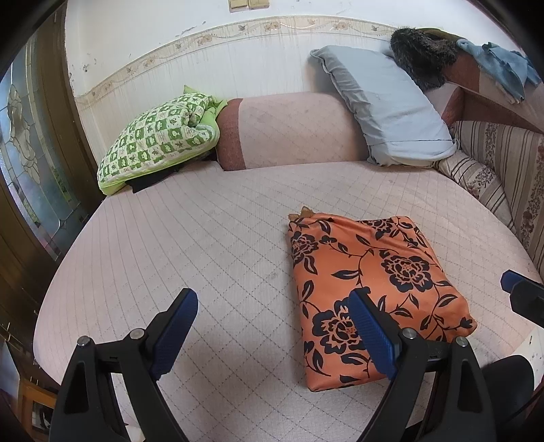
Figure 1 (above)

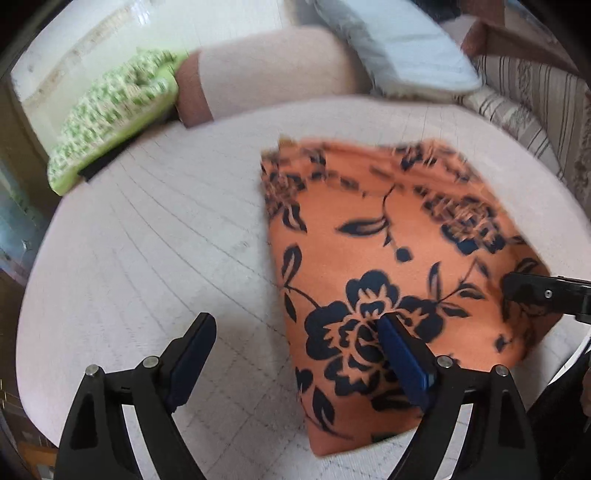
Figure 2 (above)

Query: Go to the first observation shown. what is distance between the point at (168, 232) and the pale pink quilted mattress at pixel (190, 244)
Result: 8.8 cm
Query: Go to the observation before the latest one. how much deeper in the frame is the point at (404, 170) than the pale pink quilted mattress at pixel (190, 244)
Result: 13.8 cm
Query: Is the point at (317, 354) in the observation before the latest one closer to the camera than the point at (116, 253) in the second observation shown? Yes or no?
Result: yes
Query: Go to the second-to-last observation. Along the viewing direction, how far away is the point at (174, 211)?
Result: 51.6 cm
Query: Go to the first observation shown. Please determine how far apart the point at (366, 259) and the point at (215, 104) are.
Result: 78.4 cm
